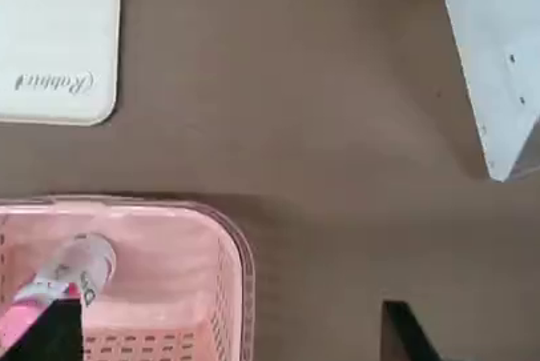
Operator: Report fingertip-to-pink cap at pixel (11, 327) range.
Robot: 31.5 centimeters.
Operator: Fingertips to the bottle at pixel (81, 265), what's the distance?
Robot: 38.6 centimeters.
